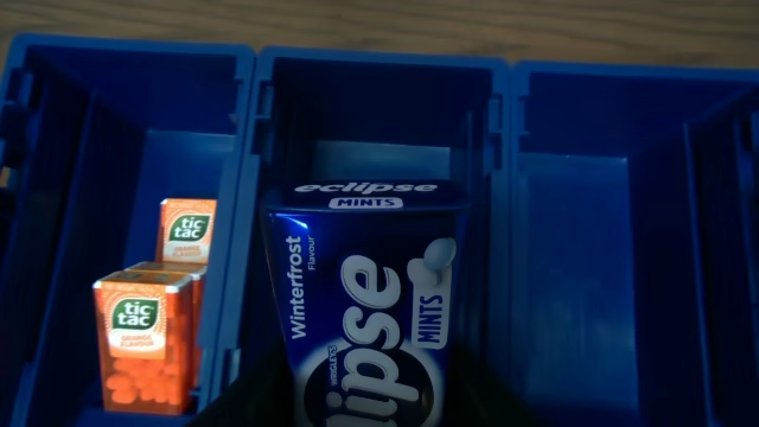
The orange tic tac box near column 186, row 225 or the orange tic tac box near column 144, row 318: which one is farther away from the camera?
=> the orange tic tac box near column 186, row 225
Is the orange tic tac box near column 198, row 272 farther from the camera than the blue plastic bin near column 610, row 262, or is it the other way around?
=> the blue plastic bin
